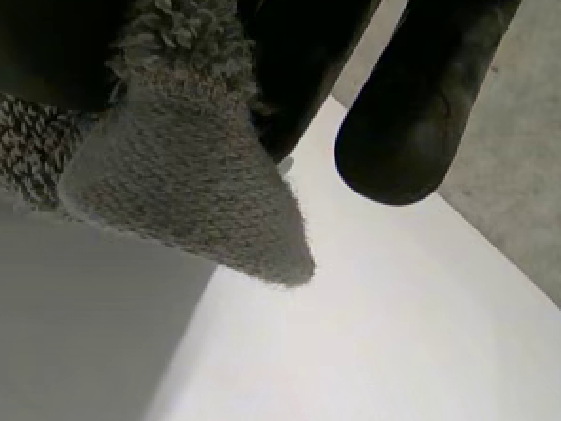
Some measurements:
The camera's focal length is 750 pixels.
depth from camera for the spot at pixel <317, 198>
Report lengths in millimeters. 470 millimeters
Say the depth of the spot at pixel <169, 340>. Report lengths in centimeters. 26 centimeters
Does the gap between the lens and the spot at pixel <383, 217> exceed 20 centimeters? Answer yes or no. Yes
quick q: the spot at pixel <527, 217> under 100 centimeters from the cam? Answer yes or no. Yes
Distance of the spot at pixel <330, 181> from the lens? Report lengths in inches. 20 inches
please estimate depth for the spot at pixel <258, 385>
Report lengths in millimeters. 280 millimeters
